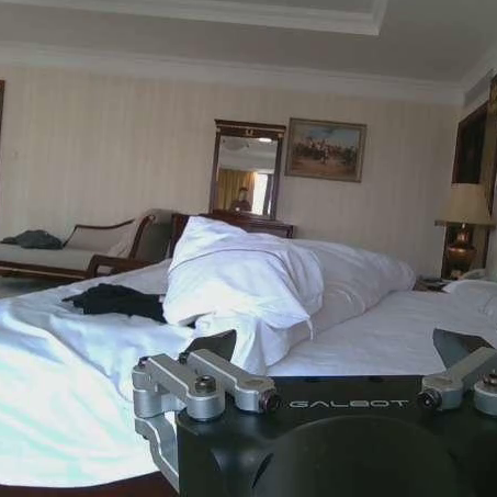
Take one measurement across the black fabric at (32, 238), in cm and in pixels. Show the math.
Real span: about 54.6 cm
Edges: (6, 237), (61, 240)
Span in the image = sqrt((61 - 6)^2 + (240 - 237)^2) = 55 px
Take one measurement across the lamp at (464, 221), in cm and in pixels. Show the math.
Real span: about 54.8 cm
Edges: (454, 183), (473, 256)
Span in the image = sqrt((473 - 454)^2 + (256 - 183)^2) = 75 px
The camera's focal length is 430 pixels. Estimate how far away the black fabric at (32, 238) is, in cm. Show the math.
Depth = focal length * real span / span in the image = 430 * 54.6 / 55 = 426.9 cm
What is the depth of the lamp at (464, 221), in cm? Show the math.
Depth = focal length * real span / span in the image = 430 * 54.8 / 75 = 314.2 cm
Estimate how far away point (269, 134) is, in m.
4.390
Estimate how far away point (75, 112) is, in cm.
449.9
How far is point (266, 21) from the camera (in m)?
3.440
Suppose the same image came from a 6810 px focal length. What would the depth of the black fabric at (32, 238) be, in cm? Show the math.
Depth = focal length * real span / span in the image = 6810 * 54.6 / 55 = 6760.5 cm
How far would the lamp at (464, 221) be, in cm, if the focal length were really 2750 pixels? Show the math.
Depth = focal length * real span / span in the image = 2750 * 54.8 / 75 = 2009.3 cm
